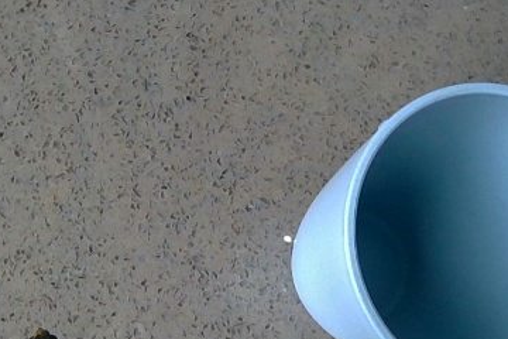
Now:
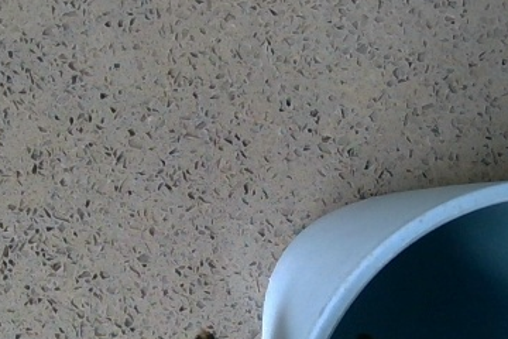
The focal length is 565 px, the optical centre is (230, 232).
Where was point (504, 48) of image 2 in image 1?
out of view
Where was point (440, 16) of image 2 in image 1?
out of view
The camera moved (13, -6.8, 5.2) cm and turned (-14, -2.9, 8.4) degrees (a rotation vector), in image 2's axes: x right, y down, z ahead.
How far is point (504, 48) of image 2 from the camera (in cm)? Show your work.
Match in image 1: out of view, so can't triangulate
Depth by eye ≈ 18.5 cm
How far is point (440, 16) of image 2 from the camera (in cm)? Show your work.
Match in image 1: out of view, so can't triangulate
Depth by eye ≈ 18.3 cm
